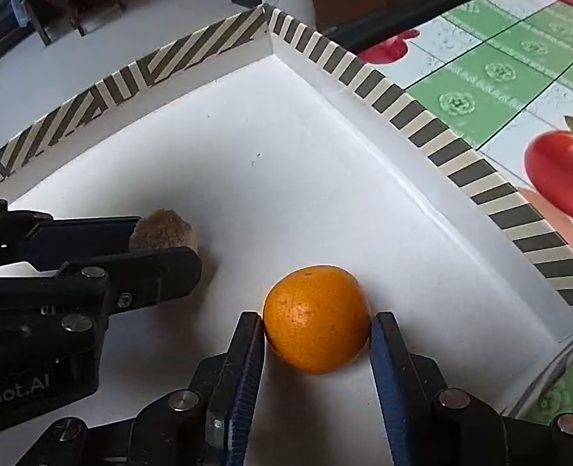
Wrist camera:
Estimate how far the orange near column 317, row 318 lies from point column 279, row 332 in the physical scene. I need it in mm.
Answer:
13 mm.
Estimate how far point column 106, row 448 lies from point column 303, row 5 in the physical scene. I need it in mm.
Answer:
1846 mm.
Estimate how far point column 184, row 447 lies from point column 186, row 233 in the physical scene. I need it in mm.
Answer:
93 mm.
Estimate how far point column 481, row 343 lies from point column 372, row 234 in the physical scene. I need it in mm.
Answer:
60 mm.
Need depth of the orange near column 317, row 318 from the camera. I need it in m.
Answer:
0.110 m.
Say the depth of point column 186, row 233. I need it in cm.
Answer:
15.0 cm.
